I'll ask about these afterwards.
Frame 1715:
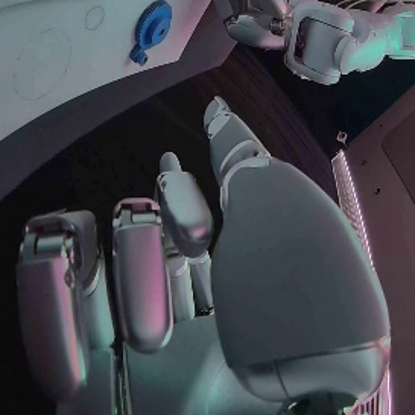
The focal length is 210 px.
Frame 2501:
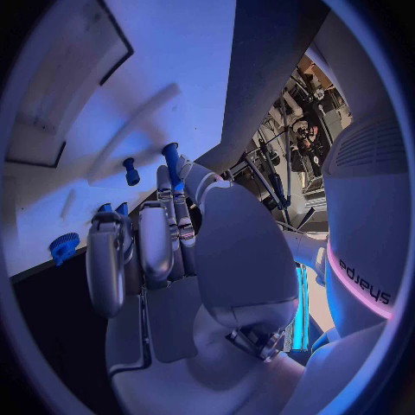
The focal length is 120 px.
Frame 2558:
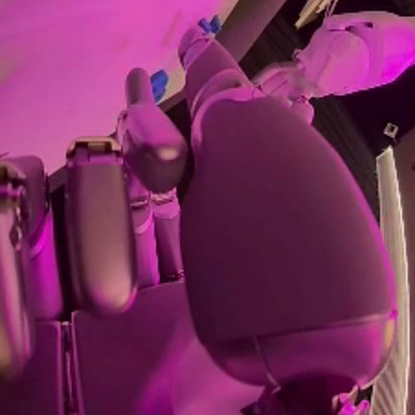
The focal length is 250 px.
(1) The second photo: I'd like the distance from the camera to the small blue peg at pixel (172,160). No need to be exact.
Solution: 12cm
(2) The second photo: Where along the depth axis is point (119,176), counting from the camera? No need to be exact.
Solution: 11cm
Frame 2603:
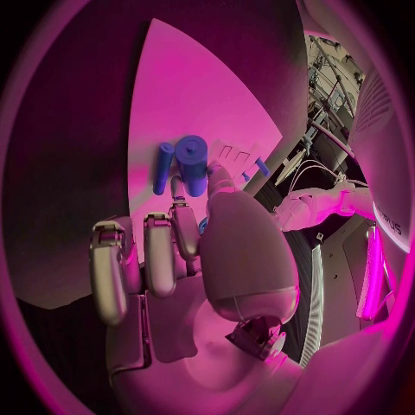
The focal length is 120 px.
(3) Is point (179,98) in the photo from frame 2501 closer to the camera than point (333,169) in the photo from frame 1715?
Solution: Yes
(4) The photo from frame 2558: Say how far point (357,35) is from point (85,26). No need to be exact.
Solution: 39cm
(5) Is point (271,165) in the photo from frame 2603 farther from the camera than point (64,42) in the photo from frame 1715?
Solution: Yes
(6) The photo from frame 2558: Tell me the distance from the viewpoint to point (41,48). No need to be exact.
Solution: 14cm
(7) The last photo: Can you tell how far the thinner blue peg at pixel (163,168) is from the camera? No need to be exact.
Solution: 11cm
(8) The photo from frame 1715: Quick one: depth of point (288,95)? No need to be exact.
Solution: 234cm
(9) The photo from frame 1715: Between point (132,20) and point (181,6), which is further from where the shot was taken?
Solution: Point (181,6)
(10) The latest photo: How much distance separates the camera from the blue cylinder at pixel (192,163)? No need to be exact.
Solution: 11cm
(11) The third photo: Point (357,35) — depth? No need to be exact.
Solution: 32cm
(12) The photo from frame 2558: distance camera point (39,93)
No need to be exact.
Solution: 17cm
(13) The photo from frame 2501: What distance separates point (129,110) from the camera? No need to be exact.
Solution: 6cm
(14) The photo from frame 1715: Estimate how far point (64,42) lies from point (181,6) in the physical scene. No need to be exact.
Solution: 20cm
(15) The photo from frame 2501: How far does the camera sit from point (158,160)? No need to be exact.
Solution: 14cm
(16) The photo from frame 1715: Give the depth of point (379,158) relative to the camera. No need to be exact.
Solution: 189cm
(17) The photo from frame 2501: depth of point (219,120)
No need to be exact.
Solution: 15cm
